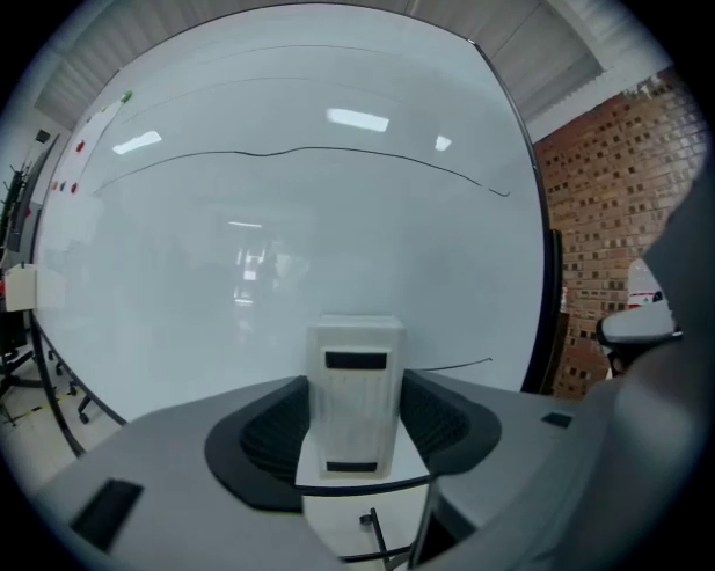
depth to the eraser at [356, 392] (centimetres) ... 8.2
the whiteboard at [274, 224] depth from viewpoint (centimetres) ... 11.0
d(the whiteboard at [274, 224], the surface at [319, 293]) (centimetres) ... 5.8
depth gap the surface at [479, 334] vs the surface at [217, 366] (centimetres) ... 3.5
